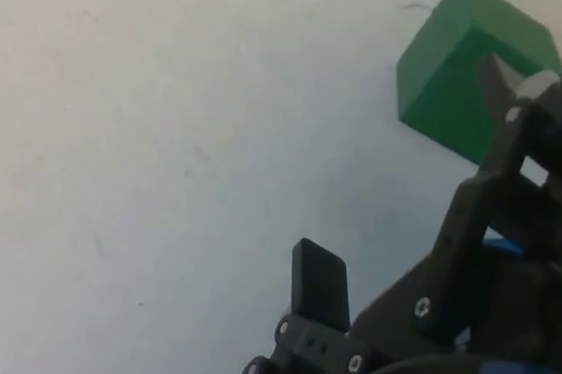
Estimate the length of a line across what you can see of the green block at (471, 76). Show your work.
Physical size: about 6.6 cm
Edges: (429, 137), (518, 10)
Size in pixels = sqrt((518 - 429)^2 + (137 - 10)^2) = 155 px
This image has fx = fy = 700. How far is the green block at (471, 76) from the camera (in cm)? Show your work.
Depth = focal length * physical size / size in pixels = 700 * 6.6 / 155 = 29.8 cm
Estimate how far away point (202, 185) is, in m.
0.388
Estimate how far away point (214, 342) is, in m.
0.477
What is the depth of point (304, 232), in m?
0.406
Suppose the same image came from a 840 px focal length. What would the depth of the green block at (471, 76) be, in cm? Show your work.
Depth = focal length * physical size / size in pixels = 840 * 6.6 / 155 = 35.8 cm
